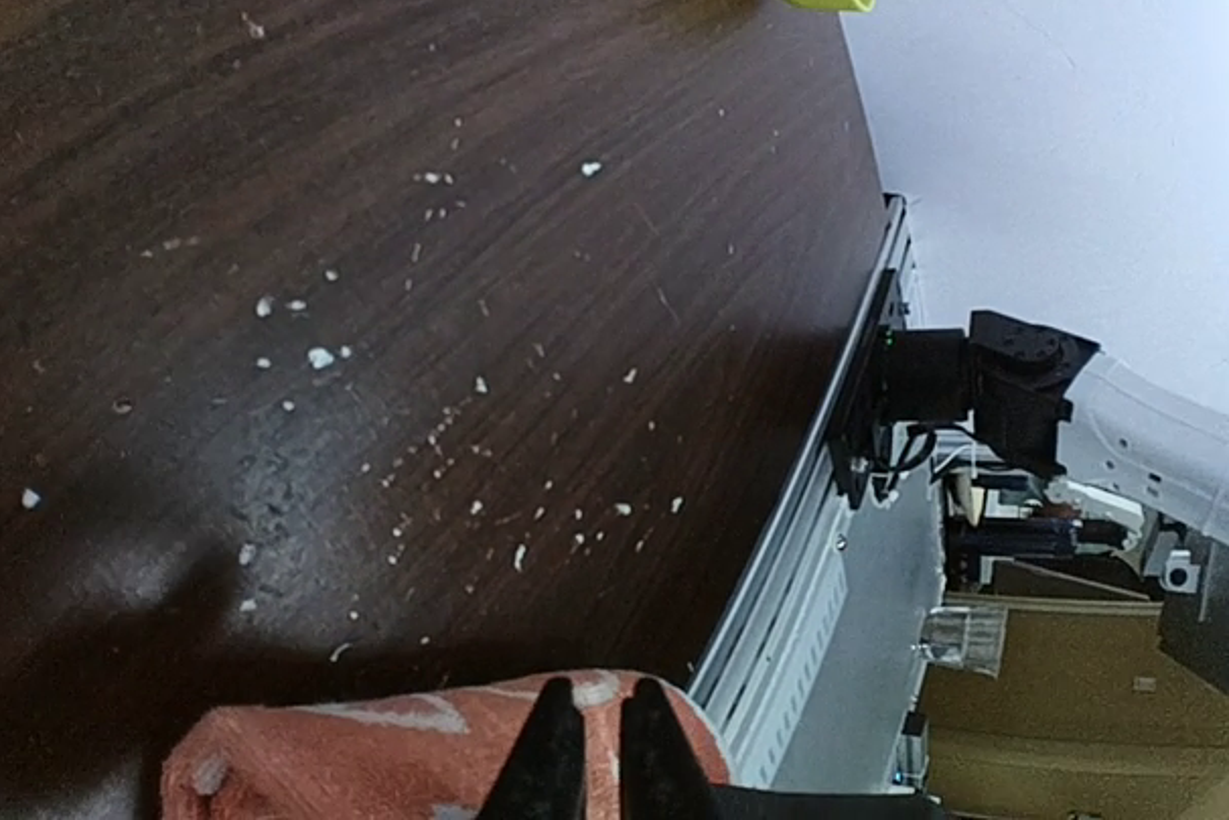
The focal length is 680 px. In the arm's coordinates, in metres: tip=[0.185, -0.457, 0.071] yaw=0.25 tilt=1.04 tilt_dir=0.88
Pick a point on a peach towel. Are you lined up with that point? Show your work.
Peach towel: at (410, 758)
Spot straight below the gripper: (362, 623)
Offset right in the image: about -0.010 m, after correcting for the viewing angle (in raw pixels, the point is right of the landing spot)
Offset up in the image: about -0.018 m
Image right, in the arm's axes = (cos(yaw), sin(yaw)) = (cos(0.25), sin(0.25)) = (0.969, 0.247)
Image up, in the arm's axes = (-sin(yaw), cos(yaw)) = (-0.247, 0.969)
Move = offset right * image right + offset up * image up = -0.010 * (0.969, 0.247) + (-0.018) * (-0.247, 0.969) = (-0.005, -0.020) m
Goal = tip + move = (0.185, -0.457) + (-0.005, -0.020) = (0.180, -0.477) m
Length of the move = sqrt((-0.005)^2 + (-0.020)^2) = 0.021 m
Lined up (within 0.02 m)? 0.021 >= 0.02, so no
